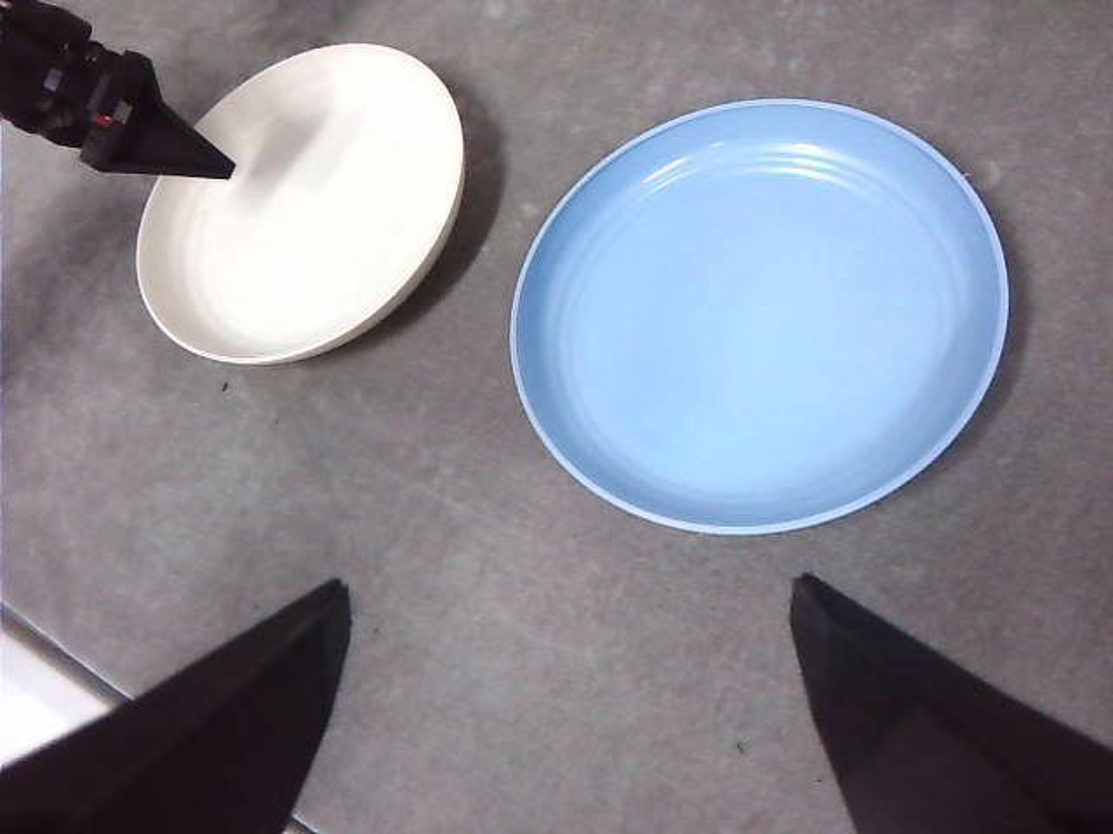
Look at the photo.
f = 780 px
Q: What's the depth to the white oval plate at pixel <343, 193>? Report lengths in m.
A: roughly 0.440 m
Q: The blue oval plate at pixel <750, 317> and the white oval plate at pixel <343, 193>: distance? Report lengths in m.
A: roughly 0.241 m
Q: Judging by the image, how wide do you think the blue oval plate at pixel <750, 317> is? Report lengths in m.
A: roughly 0.198 m
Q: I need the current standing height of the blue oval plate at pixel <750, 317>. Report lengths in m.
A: roughly 0.024 m
